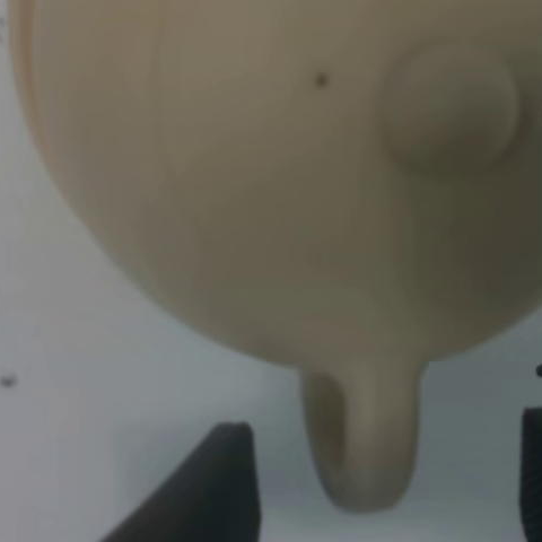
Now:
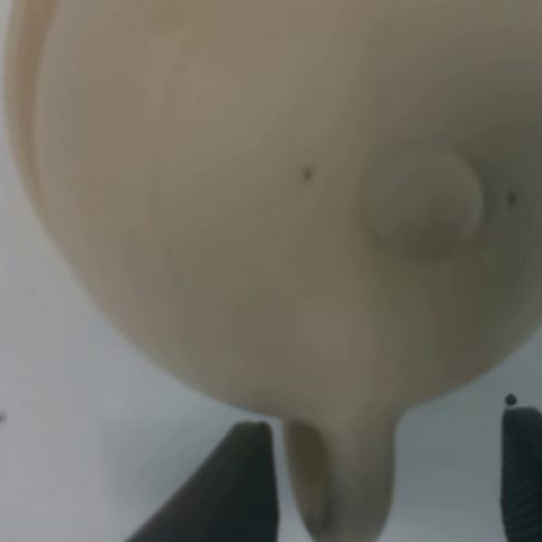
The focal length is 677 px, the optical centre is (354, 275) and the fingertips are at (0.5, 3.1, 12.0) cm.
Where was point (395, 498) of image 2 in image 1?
[418, 463]
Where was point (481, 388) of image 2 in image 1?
[508, 363]
